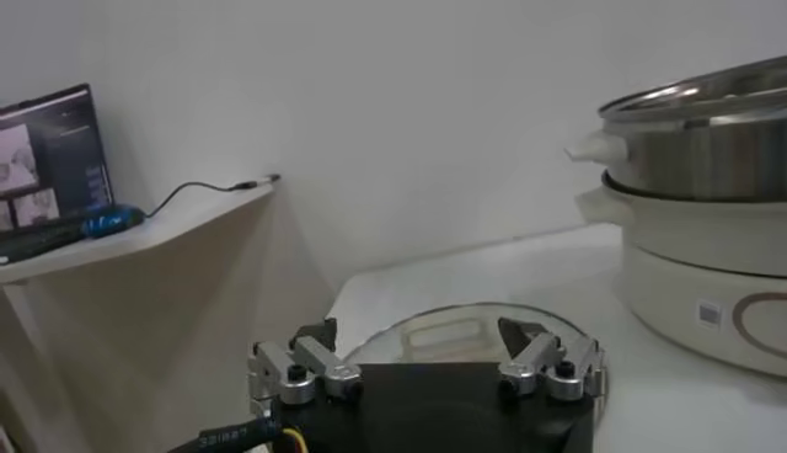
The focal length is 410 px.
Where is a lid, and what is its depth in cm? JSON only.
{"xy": [701, 104], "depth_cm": 27.5}
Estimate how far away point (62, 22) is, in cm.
74.4
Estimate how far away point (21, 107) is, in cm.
76.6
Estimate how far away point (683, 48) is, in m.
0.62
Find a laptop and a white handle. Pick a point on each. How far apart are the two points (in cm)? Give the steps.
Laptop: at (55, 188), depth ≈ 76.4 cm
White handle: at (599, 148), depth ≈ 36.0 cm
Gap across the image ≈ 83.0 cm
Depth gap = 76.4 − 36.0 = 40.4 cm
Total distance = √(gap across the image² + depth gap²) = √(83.0² + 40.4²) = 92.3 cm
